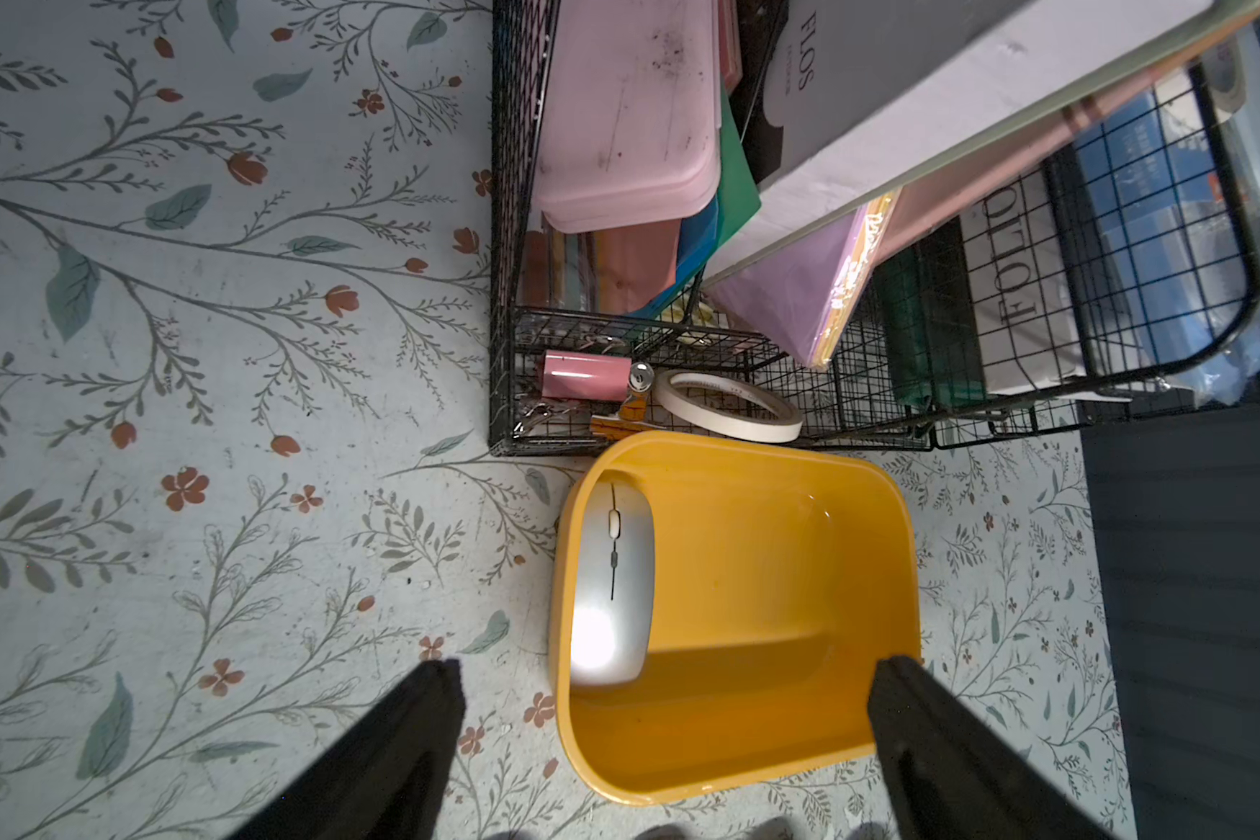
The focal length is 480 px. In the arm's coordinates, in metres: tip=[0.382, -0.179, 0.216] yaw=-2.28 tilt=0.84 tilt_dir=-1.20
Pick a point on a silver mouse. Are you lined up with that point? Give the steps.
Silver mouse: pixel (614, 592)
Spot straight below the gripper: (491, 588)
Offset right in the image ≈ 0.059 m
Offset up in the image ≈ -0.002 m
Image right, in the arm's axes = (cos(yaw), sin(yaw)) = (cos(-2.28), sin(-2.28)) = (-0.651, -0.759)
Image up, in the arm's axes = (-sin(yaw), cos(yaw)) = (0.759, -0.651)
Move = offset right · image right + offset up · image up = 0.059 · (-0.651, -0.759) + (-0.002) · (0.759, -0.651) = (-0.040, -0.043) m
Target = tip + move = (0.382, -0.179) + (-0.040, -0.043) = (0.342, -0.222) m
Distance to move = √((-0.040)² + (-0.043)²) = 0.059 m
Lined up (within 0.02 m)? 0.059 ≥ 0.02, so no
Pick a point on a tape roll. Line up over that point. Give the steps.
Tape roll: pixel (777, 430)
Spot straight below the gripper: (491, 588)
Offset right in the image ≈ 0.132 m
Offset up in the image ≈ 0.079 m
Image right, in the arm's axes = (cos(yaw), sin(yaw)) = (cos(-2.28), sin(-2.28)) = (-0.651, -0.759)
Image up, in the arm's axes = (-sin(yaw), cos(yaw)) = (0.759, -0.651)
Move = offset right · image right + offset up · image up = 0.132 · (-0.651, -0.759) + 0.079 · (0.759, -0.651) = (-0.026, -0.152) m
Target = tip + move = (0.382, -0.179) + (-0.026, -0.152) = (0.356, -0.331) m
Distance to move = √((-0.026)² + (-0.152)²) = 0.154 m
Lined up to begin with (within 0.02 m)? 0.154 ≥ 0.02, so no
